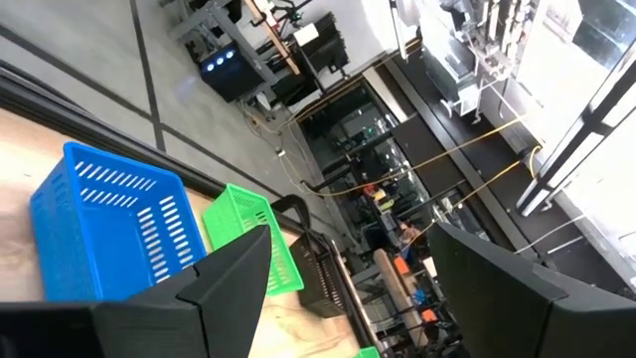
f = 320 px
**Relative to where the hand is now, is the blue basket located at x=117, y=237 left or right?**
Left

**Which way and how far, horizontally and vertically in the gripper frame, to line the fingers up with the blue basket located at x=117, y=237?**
Left: 19.5 cm; down: 9.0 cm

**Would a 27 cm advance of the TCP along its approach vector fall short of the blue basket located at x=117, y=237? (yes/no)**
No

